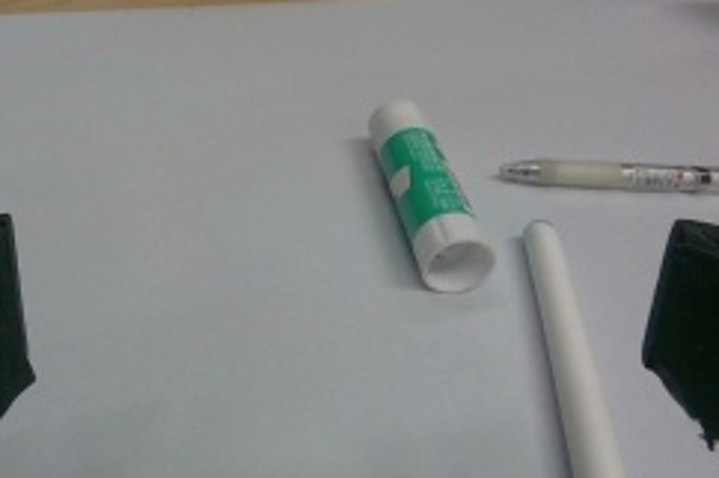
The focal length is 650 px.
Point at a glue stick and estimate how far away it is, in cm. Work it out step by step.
Location: (456, 256)
Edges: (396, 208), (460, 184)
Span in pixels = √((460 - 396)² + (208 - 184)²) = 68 px
True span ≈ 2.5 cm
Distance from the camera = focal length · true span / span in pixels = 650 · 2.5 / 68 = 23.9 cm
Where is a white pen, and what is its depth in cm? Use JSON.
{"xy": [554, 173], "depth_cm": 28.0}
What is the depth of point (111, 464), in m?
0.166
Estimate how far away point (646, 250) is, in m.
0.255
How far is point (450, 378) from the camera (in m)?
0.197
